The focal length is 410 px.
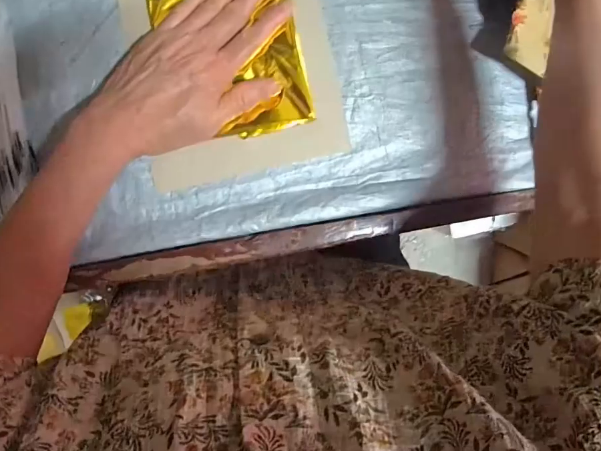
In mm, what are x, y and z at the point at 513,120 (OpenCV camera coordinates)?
(214, -107, 365)

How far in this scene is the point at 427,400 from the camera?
22.1cm

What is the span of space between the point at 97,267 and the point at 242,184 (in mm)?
139

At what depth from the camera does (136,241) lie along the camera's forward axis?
32.2 centimetres

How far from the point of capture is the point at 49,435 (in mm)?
188

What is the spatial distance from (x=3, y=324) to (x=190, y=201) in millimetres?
179

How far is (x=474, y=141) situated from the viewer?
36.2cm

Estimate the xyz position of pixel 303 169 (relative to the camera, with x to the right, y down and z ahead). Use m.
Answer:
(0.002, -0.046, 0.343)

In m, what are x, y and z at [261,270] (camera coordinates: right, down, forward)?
(-0.036, 0.042, 0.382)

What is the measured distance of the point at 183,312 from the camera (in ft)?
1.045

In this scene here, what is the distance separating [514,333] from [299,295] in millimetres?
186

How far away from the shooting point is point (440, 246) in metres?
1.165

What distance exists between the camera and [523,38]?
317 millimetres

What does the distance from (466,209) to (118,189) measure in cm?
31.0

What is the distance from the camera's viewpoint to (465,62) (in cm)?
34.7

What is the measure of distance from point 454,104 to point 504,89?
0.064 m

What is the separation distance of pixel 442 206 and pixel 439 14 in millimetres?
181

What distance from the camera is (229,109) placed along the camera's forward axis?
0.991 feet
